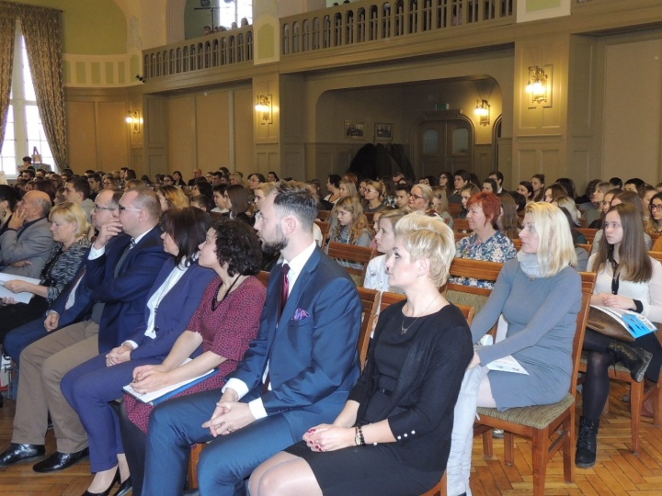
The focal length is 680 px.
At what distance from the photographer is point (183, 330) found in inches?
120

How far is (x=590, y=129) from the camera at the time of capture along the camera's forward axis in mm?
9081

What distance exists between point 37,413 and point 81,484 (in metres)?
0.51

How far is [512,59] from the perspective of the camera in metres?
9.57

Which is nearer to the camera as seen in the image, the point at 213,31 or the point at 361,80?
the point at 361,80

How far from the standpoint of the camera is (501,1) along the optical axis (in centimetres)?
920

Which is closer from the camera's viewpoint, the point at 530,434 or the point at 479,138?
the point at 530,434

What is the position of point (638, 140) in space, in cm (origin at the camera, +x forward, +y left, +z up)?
(889, -403, 140)

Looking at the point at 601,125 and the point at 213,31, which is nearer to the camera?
the point at 601,125

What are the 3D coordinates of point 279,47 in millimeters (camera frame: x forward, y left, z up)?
(12659, 941, 3711)

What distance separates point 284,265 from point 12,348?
214cm

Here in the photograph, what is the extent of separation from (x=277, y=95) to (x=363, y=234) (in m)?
8.24

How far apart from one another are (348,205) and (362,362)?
2654 millimetres

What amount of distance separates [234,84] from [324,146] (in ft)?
8.58

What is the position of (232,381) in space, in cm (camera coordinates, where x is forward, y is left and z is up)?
(252, 36, -49)

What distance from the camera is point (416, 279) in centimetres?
218

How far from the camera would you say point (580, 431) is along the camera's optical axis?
3.30m

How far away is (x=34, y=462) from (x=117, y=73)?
15408 millimetres

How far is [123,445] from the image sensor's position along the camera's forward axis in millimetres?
2899

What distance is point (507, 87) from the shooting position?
382 inches

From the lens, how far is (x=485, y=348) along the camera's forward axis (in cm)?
283

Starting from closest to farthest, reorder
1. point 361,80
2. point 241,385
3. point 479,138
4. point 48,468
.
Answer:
point 241,385
point 48,468
point 361,80
point 479,138

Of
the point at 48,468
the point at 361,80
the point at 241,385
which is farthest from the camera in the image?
the point at 361,80
